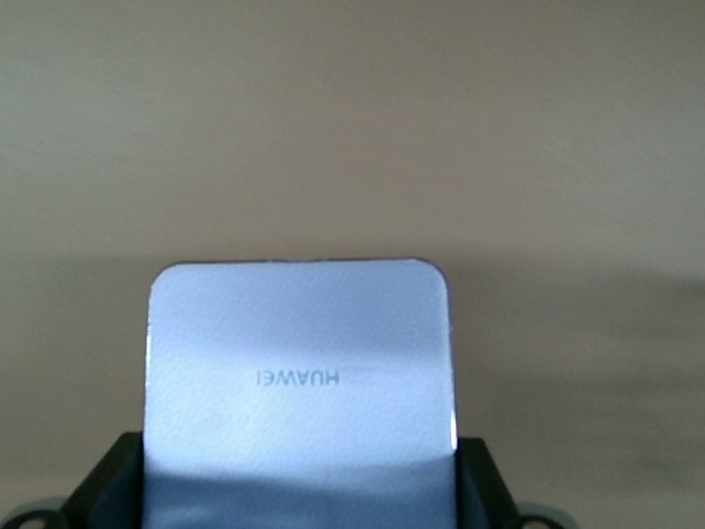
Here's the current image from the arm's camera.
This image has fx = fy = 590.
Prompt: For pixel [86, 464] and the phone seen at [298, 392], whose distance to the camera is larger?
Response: pixel [86, 464]

